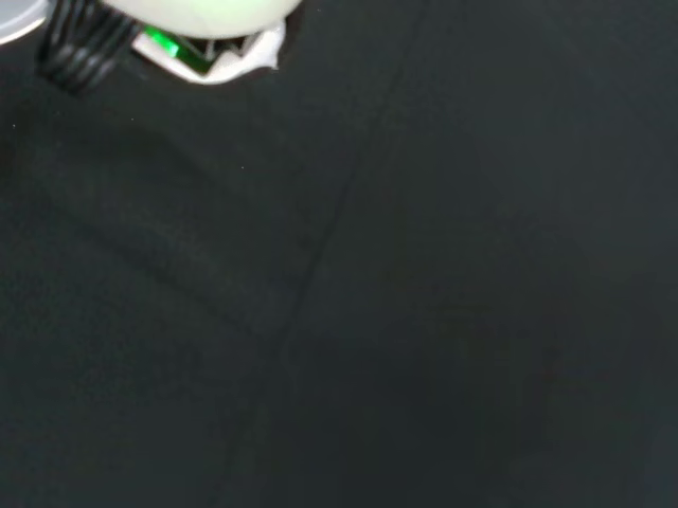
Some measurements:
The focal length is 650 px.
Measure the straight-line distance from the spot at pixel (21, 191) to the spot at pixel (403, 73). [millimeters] Approximately 278mm.
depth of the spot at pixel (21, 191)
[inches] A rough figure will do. Roughly 12in from the viewpoint.
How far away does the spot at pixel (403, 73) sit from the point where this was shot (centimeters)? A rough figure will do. The depth is 47cm.
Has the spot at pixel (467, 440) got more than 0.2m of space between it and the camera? yes
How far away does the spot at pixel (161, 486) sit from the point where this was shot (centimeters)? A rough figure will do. 31cm or so.
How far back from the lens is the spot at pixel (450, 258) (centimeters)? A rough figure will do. Its depth is about 46cm.
